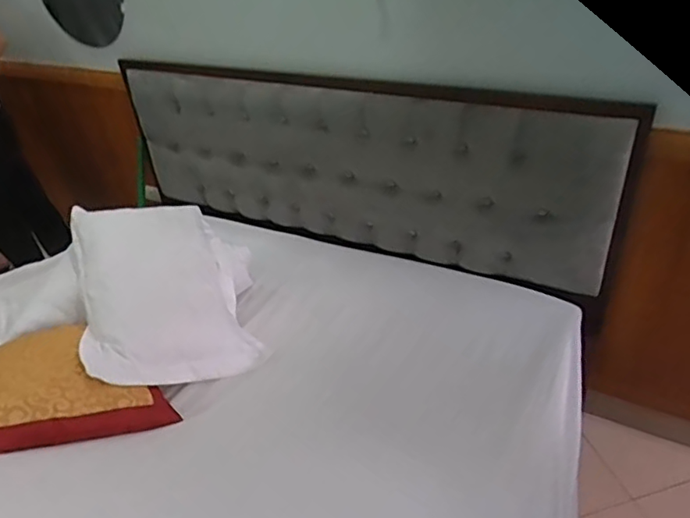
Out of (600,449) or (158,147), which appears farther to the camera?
(158,147)

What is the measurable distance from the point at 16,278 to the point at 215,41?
3.197ft

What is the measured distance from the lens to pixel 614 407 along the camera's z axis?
164.1cm

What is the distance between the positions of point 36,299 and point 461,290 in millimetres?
1240

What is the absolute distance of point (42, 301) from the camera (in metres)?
1.543

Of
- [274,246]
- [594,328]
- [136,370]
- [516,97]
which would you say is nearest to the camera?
[516,97]

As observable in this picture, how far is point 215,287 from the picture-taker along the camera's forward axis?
154.9cm

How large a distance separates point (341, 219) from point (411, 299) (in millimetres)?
354

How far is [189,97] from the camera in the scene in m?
1.809

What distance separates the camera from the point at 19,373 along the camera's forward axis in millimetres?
1186

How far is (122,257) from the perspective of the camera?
142.6cm

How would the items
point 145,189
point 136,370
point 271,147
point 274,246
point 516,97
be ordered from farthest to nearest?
point 145,189 → point 274,246 → point 271,147 → point 136,370 → point 516,97

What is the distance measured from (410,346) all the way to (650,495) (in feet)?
2.590

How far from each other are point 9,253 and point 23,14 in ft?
3.221

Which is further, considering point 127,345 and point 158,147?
point 158,147

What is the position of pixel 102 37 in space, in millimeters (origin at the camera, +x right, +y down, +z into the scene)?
(-978, -896, 2206)

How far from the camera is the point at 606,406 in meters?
1.648

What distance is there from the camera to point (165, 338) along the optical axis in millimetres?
1401

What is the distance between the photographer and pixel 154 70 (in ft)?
6.031

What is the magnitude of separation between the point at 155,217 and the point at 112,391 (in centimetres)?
52.5

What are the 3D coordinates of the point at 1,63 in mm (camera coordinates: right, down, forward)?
(-1277, -726, 2030)

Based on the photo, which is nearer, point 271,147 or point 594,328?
point 594,328

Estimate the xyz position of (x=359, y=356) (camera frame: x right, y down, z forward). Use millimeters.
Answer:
(48, 326, 1833)
